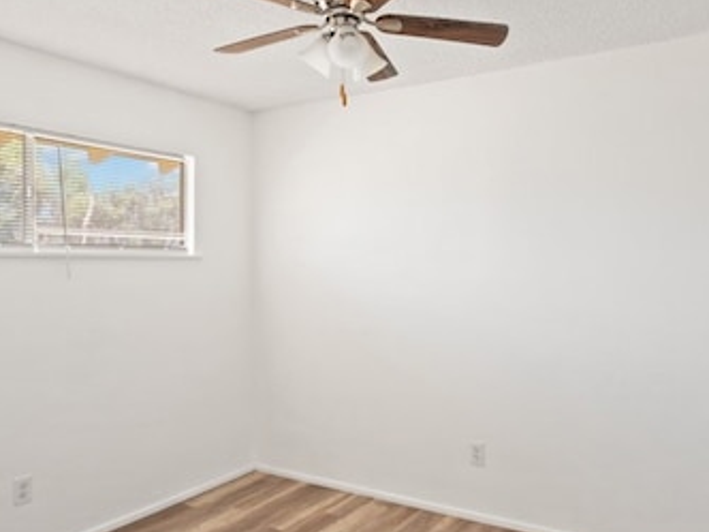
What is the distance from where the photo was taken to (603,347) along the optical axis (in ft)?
9.13

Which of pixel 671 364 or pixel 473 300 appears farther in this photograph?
pixel 473 300

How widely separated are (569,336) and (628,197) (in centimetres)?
76

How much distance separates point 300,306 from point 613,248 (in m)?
2.03

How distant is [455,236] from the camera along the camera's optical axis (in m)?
3.26

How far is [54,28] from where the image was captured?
8.86 ft

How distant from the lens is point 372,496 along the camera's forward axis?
3.56m

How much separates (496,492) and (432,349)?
2.80 ft

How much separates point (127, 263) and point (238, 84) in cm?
121

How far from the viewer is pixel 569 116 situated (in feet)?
9.44

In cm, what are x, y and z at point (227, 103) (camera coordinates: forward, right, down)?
(390, -82, -107)

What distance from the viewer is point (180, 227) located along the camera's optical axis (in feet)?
12.3

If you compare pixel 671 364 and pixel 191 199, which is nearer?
pixel 671 364

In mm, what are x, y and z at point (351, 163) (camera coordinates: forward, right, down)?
(3671, -3, -648)

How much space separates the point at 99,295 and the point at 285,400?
1.39m

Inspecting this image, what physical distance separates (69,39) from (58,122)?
44 centimetres

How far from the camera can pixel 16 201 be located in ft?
9.66

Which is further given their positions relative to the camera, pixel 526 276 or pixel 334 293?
pixel 334 293

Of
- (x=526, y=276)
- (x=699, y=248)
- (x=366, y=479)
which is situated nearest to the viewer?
(x=699, y=248)

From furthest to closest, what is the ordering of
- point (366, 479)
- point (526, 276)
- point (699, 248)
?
point (366, 479)
point (526, 276)
point (699, 248)

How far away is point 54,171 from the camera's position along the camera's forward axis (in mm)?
3091

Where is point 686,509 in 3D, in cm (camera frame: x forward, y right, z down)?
(257, 156, 114)

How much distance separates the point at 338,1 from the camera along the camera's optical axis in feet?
6.39
